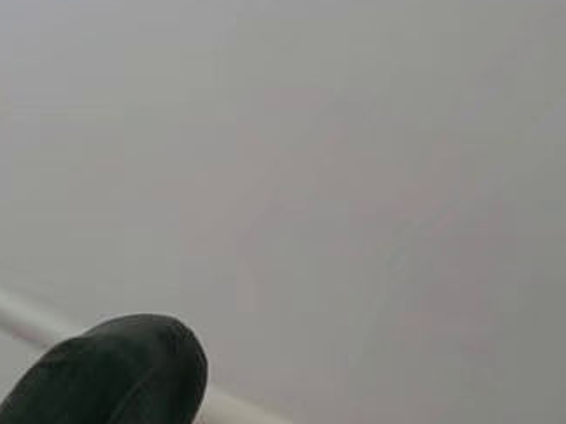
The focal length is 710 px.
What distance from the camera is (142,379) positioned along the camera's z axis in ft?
0.254

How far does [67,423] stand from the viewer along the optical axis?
0.065 metres

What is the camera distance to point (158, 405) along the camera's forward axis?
8.2 centimetres

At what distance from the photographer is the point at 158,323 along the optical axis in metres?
0.094
